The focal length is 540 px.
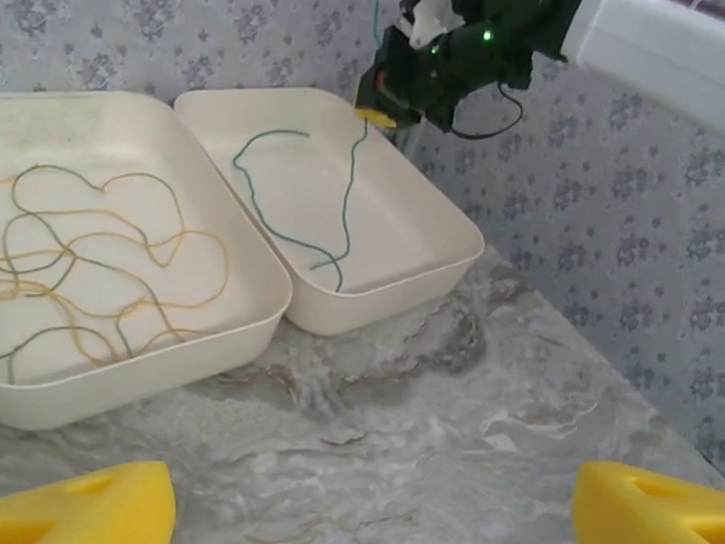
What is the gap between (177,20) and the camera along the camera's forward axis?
604 millimetres

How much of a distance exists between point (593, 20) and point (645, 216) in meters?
0.375

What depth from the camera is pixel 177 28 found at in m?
0.610

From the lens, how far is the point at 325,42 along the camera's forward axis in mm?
738

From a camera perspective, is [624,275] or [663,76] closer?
[663,76]

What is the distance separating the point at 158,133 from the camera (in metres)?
0.639

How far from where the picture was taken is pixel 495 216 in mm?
847

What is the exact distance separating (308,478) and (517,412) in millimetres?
241

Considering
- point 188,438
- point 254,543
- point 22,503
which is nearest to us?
point 22,503

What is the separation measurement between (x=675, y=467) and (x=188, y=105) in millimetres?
692

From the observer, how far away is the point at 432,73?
1.621 ft

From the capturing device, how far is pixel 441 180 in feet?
3.012

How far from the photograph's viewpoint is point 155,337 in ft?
1.589

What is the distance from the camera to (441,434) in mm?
512

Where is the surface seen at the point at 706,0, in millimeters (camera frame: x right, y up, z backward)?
(214, 169, -338)

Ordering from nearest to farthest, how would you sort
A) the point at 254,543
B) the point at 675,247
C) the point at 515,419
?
the point at 254,543, the point at 515,419, the point at 675,247

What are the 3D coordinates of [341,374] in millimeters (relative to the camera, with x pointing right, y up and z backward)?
(-20, -100, -526)

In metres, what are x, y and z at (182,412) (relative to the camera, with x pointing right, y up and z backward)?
(-0.149, -0.117, -0.448)

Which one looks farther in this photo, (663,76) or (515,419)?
(515,419)

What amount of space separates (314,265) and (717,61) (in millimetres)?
418

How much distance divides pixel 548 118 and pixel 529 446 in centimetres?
44.6

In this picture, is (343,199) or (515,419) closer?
(515,419)

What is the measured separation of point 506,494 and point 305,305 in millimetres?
252
